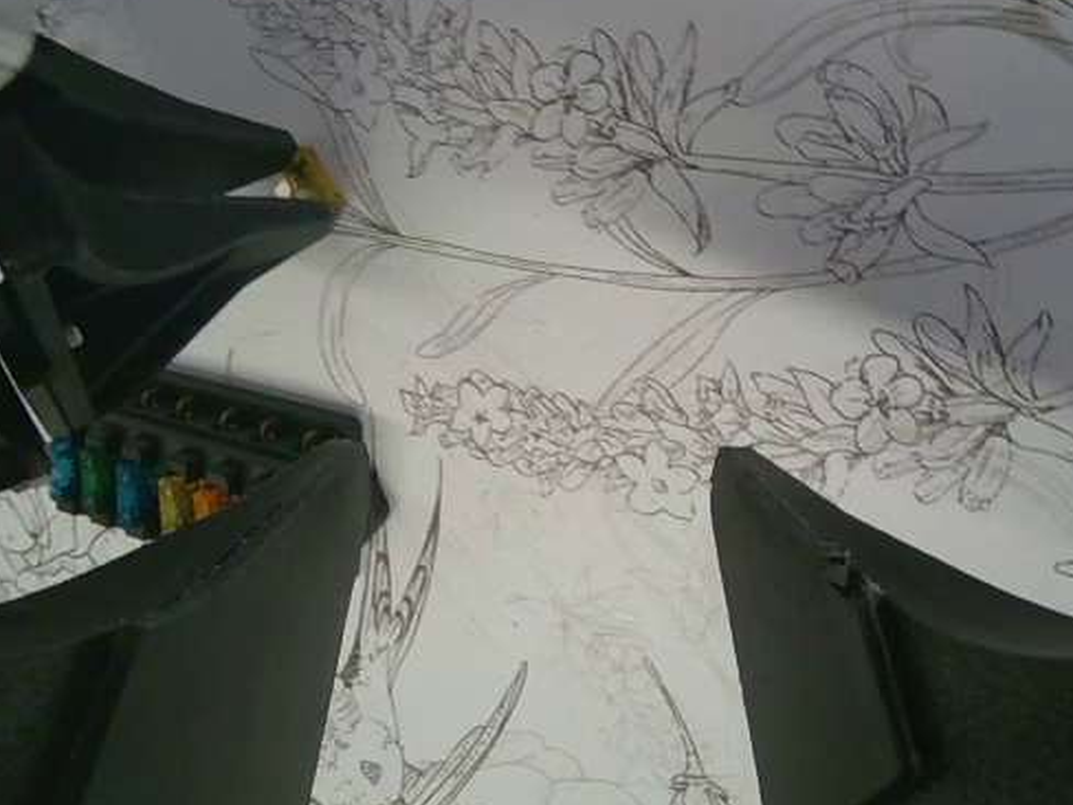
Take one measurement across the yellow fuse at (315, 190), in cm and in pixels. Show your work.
Physical size ≈ 1.9 cm
Endpoints: (292, 159), (332, 212)
Size in the image = √((332 - 292)² + (212 - 159)²) = 66 px
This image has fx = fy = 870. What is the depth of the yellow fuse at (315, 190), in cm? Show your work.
Depth = focal length · physical size / size in the image = 870 · 1.9 / 66 = 25.0 cm
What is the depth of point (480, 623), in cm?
24.8
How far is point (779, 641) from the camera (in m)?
0.110
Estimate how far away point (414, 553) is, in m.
0.253
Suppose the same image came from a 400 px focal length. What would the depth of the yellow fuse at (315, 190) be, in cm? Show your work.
Depth = focal length · physical size / size in the image = 400 · 1.9 / 66 = 11.5 cm
